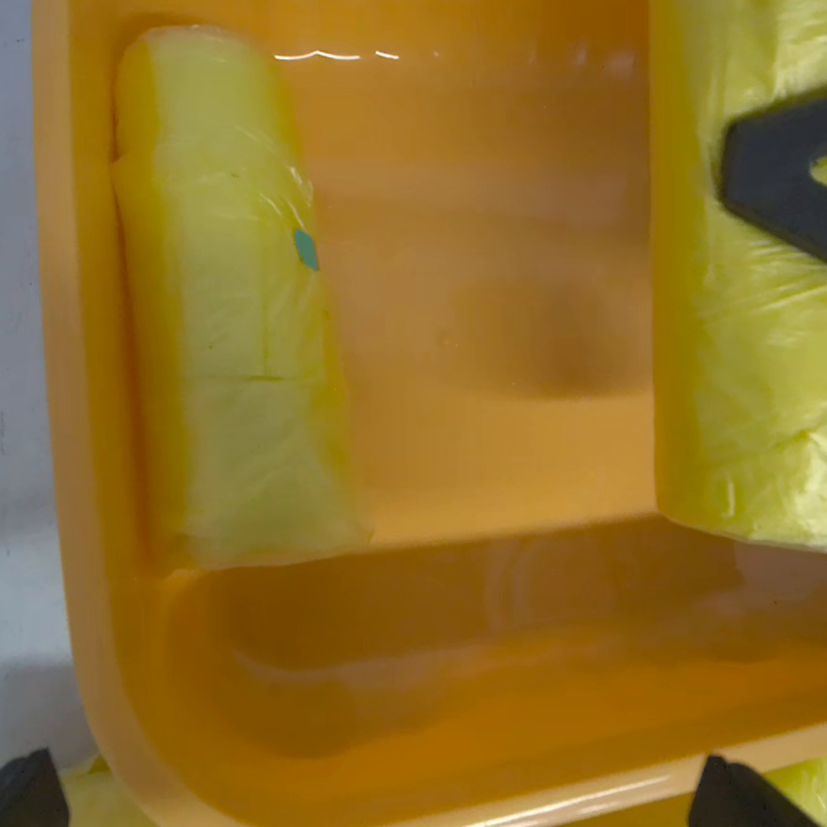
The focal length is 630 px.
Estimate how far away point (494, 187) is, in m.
0.24
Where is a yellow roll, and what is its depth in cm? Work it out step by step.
Position in the image: (237, 360)
Edge pixels: (176, 28), (265, 562)
Size in pixels = √((265 − 176)² + (562 − 28)²) = 541 px
Real size ≈ 13.6 cm
Distance from the camera = focal length × real size ÷ size in pixels = 630 × 13.6 ÷ 541 = 15.8 cm
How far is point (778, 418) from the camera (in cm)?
13.9
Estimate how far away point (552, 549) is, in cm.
22.0
